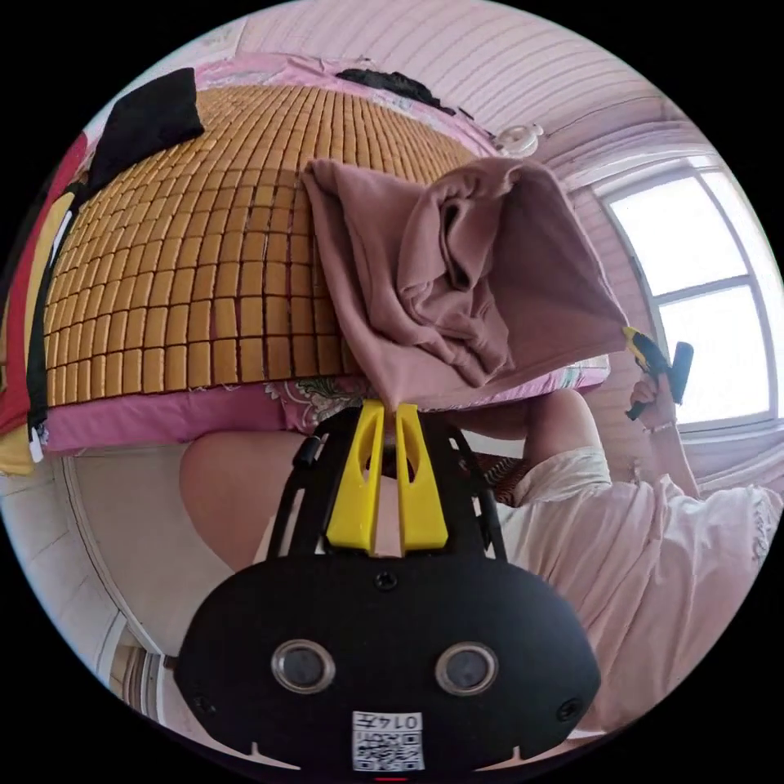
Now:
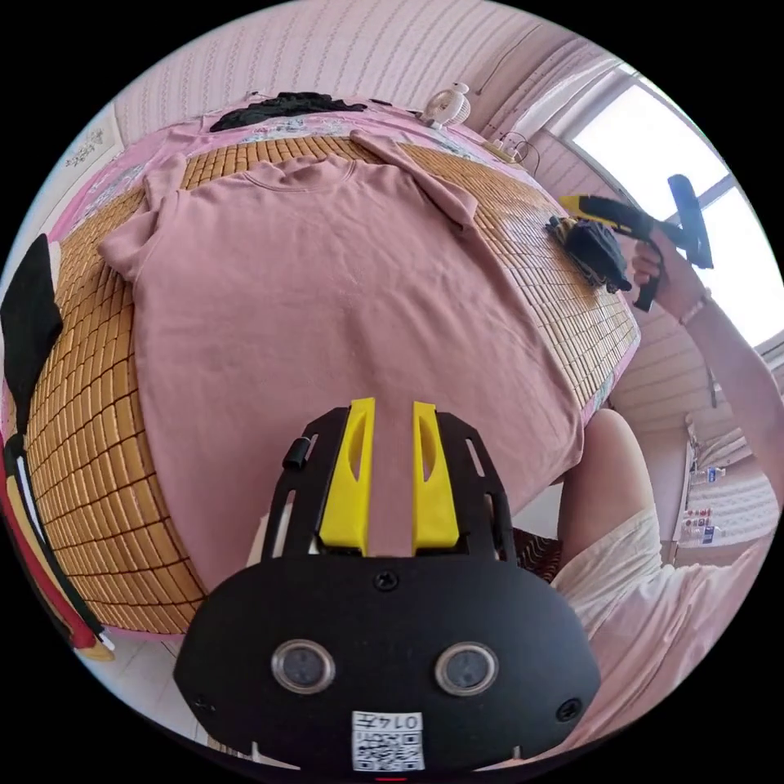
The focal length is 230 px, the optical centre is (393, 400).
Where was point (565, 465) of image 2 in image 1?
[539, 393]
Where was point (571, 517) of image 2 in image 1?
[537, 446]
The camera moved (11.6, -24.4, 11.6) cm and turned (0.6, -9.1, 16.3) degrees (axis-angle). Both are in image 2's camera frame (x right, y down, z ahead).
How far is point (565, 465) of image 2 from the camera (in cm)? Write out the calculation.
Same point in image 1: (539, 393)
Lens distortion: too large to triangulate
Estimated depth ~ 33.8 cm
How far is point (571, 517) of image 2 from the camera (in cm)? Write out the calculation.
Same point in image 1: (537, 446)
Lens distortion: too large to triangulate
Estimated depth ~ 36.4 cm
